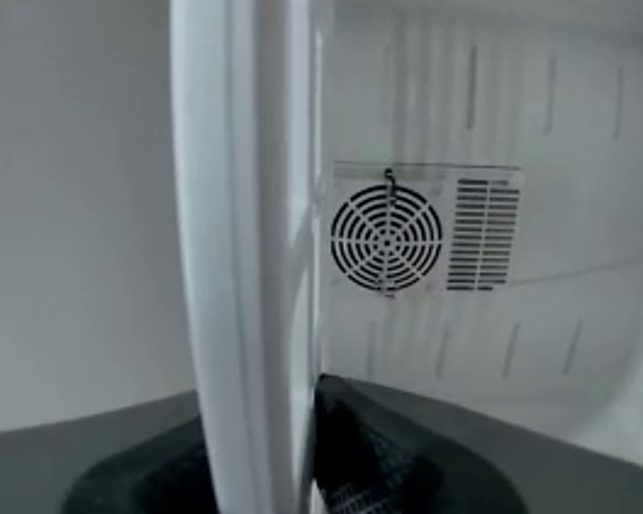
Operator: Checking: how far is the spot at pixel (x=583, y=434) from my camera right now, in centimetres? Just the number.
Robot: 32.3
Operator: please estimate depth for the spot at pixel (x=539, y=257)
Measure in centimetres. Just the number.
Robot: 27.0
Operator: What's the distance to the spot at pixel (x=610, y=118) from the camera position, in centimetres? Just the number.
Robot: 22.5
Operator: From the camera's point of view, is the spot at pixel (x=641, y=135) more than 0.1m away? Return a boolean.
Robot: True
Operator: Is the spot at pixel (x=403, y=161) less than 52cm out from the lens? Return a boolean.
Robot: True
